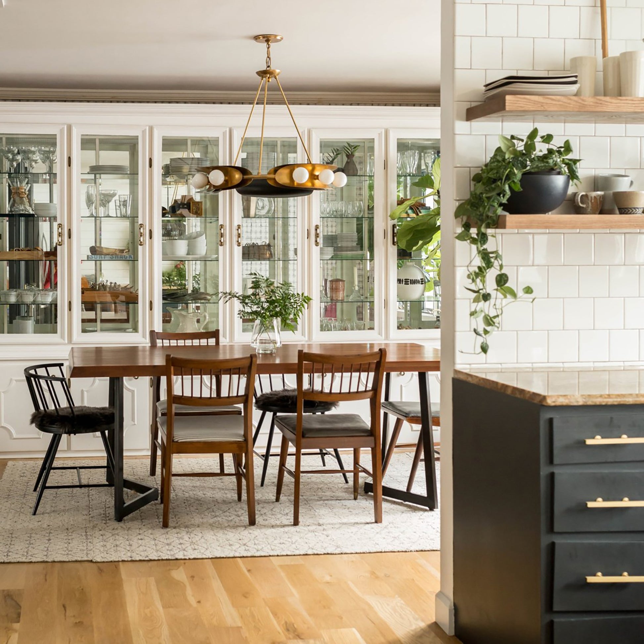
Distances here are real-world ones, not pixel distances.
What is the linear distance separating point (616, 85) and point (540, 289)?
0.69 metres

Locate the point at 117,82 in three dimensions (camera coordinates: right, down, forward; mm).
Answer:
(-1439, -1683, 5609)

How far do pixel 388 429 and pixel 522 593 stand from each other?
11.3ft

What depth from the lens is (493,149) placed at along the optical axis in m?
2.62

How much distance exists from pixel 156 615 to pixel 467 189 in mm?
1831

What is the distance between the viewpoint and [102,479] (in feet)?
15.8

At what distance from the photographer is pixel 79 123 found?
212 inches

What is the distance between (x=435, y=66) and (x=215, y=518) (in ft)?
10.6

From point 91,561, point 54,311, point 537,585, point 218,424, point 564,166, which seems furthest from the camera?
point 54,311

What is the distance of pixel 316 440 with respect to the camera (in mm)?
3867

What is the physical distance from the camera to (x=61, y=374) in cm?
536

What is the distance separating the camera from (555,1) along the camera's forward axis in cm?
263

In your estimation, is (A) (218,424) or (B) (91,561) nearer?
(B) (91,561)

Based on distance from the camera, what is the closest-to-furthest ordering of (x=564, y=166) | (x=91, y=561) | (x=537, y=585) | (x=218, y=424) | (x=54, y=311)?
(x=537, y=585)
(x=564, y=166)
(x=91, y=561)
(x=218, y=424)
(x=54, y=311)

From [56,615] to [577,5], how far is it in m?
2.77

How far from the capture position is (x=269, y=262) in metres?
5.67

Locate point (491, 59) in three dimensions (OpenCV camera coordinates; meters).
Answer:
(0.55, -0.86, 2.61)

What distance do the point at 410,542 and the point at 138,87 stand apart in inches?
151

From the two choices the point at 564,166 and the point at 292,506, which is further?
the point at 292,506

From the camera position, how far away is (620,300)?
2732 mm

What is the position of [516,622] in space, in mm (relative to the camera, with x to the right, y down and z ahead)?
(532, 823, 2186)

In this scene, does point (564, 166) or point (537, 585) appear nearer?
point (537, 585)

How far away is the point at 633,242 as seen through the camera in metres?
2.73
